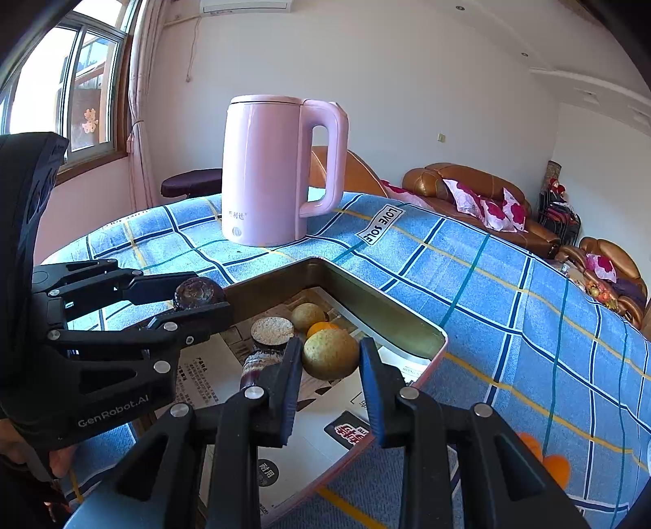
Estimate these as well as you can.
Which one is closer to the lens, the surface at (431, 351) or the surface at (282, 181), in this image?
a. the surface at (431, 351)
b. the surface at (282, 181)
Answer: a
From where the camera stands, is the surface at (451, 235) or the surface at (518, 170) closer?
a. the surface at (451, 235)
b. the surface at (518, 170)
Answer: a
Does the surface at (492, 176) or the surface at (282, 230) sit farther from the camera?
a. the surface at (492, 176)
b. the surface at (282, 230)
Answer: a
How far away does the surface at (388, 75) sit from the point where this was shot?
a. 24.1cm
b. 170.9cm
c. 89.0cm
d. 46.3cm
Answer: b
Distance between the surface at (451, 235) and the surface at (518, 170) please
a. 254.9cm
b. 361.2cm
c. 511.8cm
Answer: b
